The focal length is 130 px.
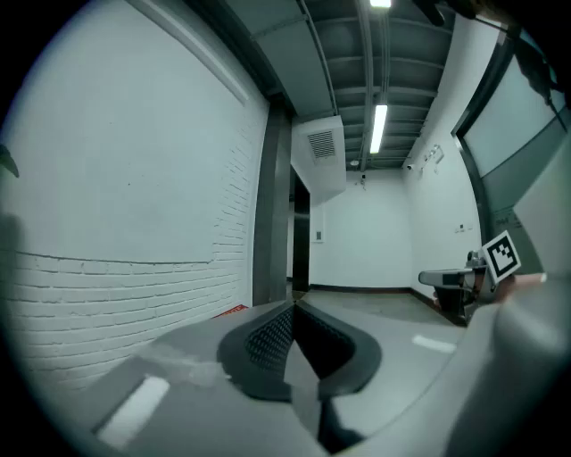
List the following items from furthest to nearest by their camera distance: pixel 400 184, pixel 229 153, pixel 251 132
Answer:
pixel 400 184 → pixel 251 132 → pixel 229 153

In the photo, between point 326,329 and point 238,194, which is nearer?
point 326,329

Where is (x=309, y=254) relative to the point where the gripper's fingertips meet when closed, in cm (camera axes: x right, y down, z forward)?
(52.9, 55.6, 312.6)

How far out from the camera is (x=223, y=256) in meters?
0.99

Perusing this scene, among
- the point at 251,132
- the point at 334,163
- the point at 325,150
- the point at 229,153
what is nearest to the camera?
the point at 229,153

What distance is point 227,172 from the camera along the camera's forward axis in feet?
3.36

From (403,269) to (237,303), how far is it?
3.60 metres

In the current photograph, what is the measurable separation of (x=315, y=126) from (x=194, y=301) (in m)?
2.39

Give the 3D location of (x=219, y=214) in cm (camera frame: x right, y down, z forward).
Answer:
(-52.1, -11.7, 96.1)

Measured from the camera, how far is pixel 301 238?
334.7cm

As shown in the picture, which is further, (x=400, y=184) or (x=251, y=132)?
(x=400, y=184)

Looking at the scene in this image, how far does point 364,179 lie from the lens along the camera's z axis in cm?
314.5

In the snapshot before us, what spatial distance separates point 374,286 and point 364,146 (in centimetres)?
317.1

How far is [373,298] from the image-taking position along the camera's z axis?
242.1 centimetres

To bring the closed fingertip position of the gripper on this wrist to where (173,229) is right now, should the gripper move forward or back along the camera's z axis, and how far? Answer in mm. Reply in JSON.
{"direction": "forward", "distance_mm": 536}

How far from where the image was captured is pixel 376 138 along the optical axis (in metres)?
1.86

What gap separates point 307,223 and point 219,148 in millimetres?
2694

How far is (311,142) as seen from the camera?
6.067ft

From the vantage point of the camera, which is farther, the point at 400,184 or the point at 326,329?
the point at 400,184

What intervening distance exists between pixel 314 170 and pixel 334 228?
4.946 ft

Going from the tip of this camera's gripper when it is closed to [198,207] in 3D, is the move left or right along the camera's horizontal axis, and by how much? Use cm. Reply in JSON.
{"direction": "left", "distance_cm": 60.0}

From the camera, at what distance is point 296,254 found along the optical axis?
10.904 ft

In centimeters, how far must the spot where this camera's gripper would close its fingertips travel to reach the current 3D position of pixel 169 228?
85.0

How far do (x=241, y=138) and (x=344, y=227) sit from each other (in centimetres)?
291.2

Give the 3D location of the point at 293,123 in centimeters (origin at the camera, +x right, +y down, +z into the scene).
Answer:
(9.2, -167.0, 178.8)

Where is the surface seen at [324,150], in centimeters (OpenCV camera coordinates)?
(61.1, -131.5, 199.1)

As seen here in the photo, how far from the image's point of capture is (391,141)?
2.07 m
